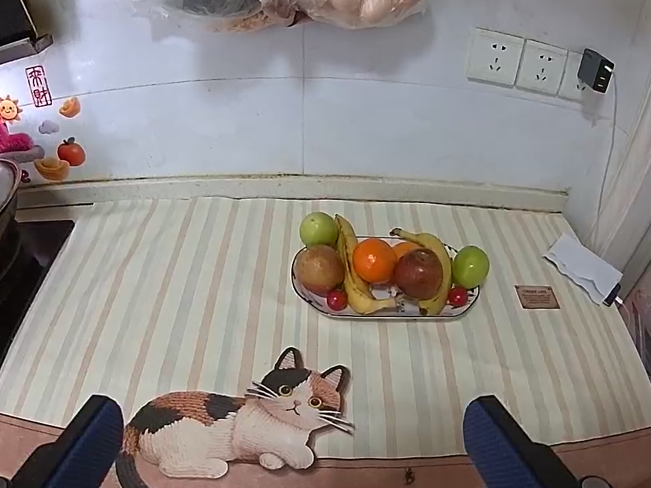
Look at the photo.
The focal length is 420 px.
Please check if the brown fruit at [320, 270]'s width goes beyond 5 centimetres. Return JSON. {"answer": true}
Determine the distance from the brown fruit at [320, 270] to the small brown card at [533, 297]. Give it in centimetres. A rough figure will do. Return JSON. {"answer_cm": 36}
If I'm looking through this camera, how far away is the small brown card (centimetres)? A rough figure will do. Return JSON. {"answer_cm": 60}
